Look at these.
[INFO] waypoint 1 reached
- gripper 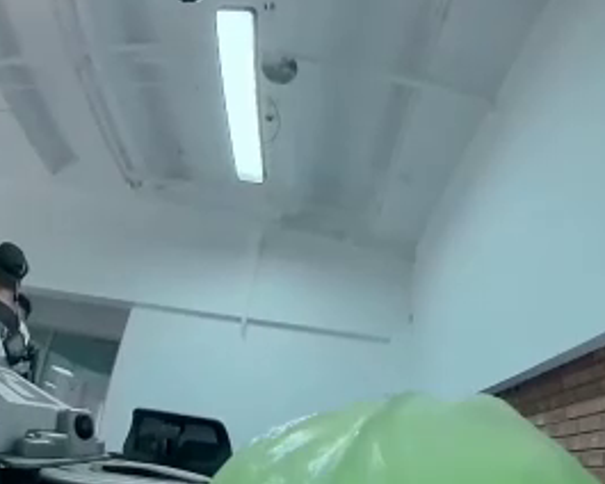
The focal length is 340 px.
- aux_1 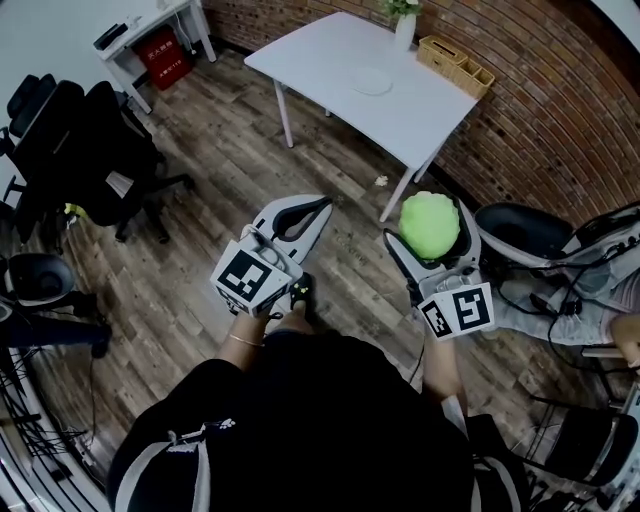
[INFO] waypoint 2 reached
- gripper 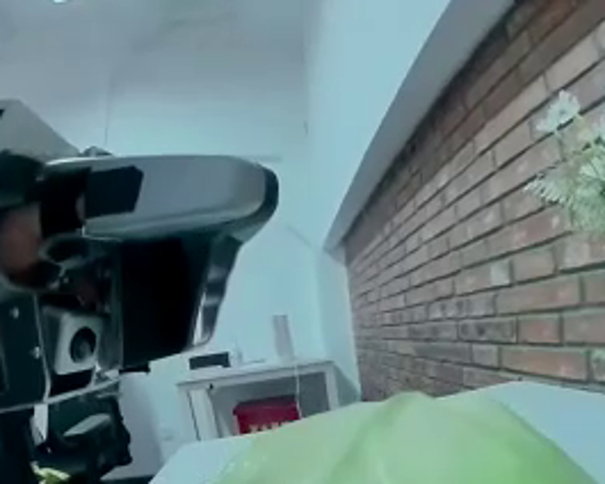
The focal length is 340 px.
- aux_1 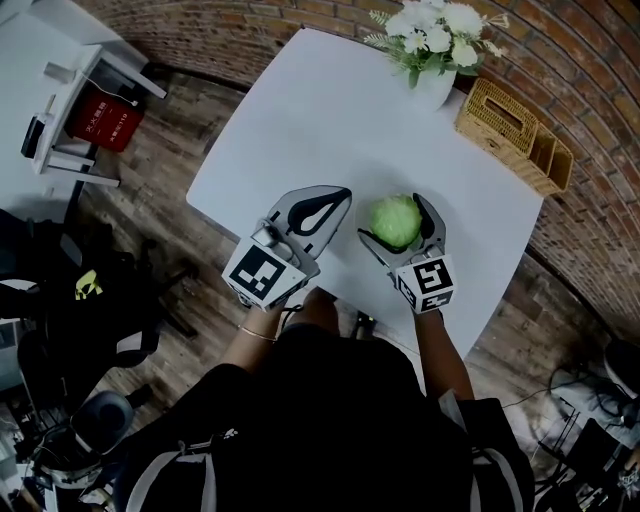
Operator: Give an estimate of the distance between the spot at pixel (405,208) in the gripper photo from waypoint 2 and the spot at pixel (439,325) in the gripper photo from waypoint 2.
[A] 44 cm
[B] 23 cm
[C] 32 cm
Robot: [A]
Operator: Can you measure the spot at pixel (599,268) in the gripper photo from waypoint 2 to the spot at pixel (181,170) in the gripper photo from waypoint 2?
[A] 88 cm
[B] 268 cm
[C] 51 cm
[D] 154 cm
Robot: [C]
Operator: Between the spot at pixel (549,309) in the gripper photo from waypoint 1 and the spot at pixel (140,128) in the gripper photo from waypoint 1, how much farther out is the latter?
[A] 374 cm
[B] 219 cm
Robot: [B]
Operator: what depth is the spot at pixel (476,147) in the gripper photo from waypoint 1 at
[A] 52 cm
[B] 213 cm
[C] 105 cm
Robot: [B]
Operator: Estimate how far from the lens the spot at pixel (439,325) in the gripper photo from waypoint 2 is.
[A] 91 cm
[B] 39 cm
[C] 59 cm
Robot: [A]
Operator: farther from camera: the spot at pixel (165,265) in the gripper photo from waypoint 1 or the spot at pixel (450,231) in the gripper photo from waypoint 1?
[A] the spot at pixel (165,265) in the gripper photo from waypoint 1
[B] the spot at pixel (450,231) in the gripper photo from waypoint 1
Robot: [A]
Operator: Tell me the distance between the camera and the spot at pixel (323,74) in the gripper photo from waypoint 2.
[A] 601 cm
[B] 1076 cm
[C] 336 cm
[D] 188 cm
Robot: [D]
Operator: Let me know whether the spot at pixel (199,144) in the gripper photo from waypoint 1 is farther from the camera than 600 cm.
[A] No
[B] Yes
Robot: [A]
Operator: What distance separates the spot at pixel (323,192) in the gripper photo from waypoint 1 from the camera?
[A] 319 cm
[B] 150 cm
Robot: [A]
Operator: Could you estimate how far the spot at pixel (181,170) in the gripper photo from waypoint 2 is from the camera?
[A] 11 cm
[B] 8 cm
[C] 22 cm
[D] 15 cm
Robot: [D]
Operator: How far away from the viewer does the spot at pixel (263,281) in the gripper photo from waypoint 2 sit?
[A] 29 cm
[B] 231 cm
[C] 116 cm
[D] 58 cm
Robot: [B]
